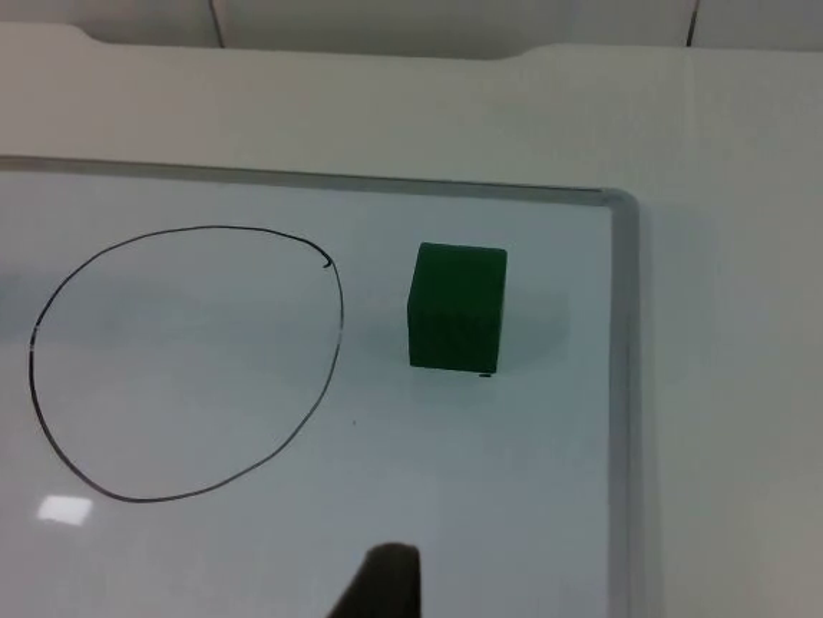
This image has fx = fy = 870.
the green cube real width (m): 0.050
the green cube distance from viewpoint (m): 0.449
